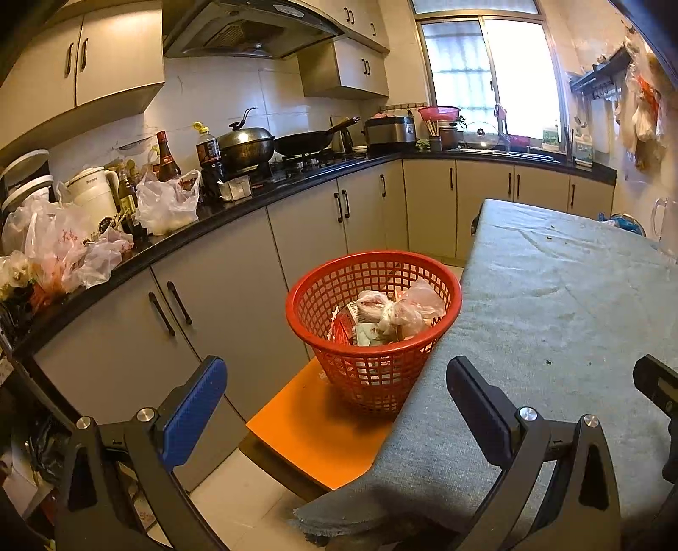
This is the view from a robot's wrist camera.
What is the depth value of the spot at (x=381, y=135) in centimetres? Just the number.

148.7

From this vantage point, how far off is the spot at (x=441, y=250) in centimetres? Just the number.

169.4

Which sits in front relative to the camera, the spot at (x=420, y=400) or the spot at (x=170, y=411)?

spot at (x=170, y=411)

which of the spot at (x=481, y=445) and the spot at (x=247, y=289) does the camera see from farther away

spot at (x=247, y=289)

